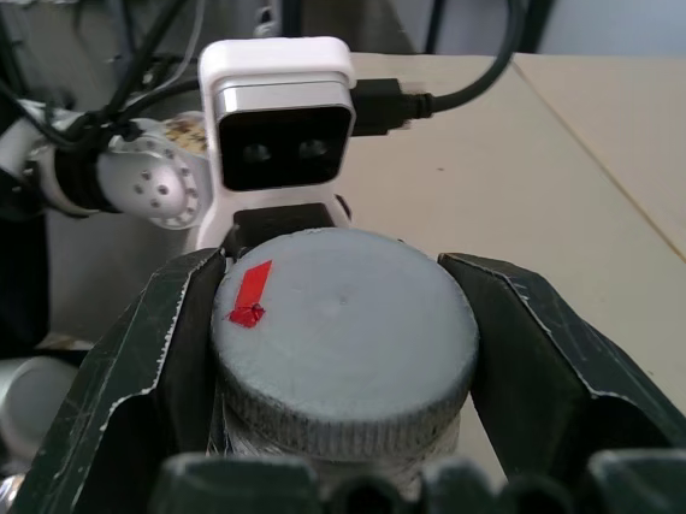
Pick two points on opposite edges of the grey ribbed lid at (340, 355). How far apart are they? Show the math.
Physical size ~ 4.3 cm
Endpoints: (211, 324), (469, 386)
Apparent size = sqrt((469 - 211)**2 + (386 - 324)**2) = 265 px
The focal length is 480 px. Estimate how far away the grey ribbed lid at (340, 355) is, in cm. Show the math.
Distance from the camera = focal length * physical size / apparent size = 480 * 4.3 / 265 = 7.8 cm
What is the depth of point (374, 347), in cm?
7.6
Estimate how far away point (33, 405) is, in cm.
33.7
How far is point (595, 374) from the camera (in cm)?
6.0
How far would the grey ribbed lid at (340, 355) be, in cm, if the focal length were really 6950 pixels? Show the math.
Distance from the camera = focal length * physical size / apparent size = 6950 * 4.3 / 265 = 112.8 cm
